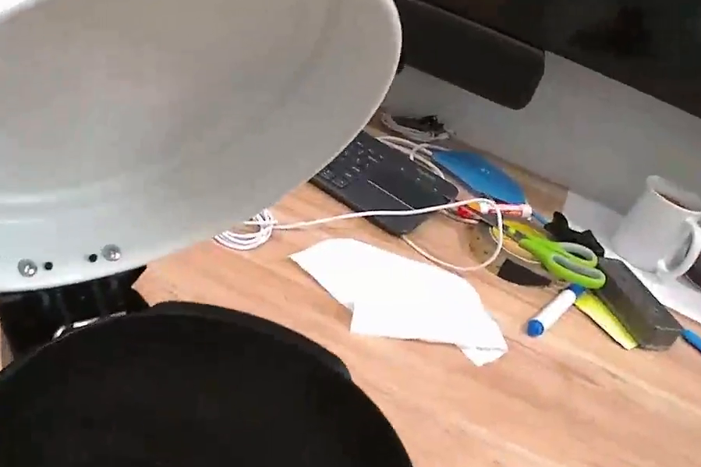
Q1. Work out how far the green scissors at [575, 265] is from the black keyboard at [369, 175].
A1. 262 millimetres

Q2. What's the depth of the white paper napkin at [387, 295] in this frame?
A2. 734 millimetres

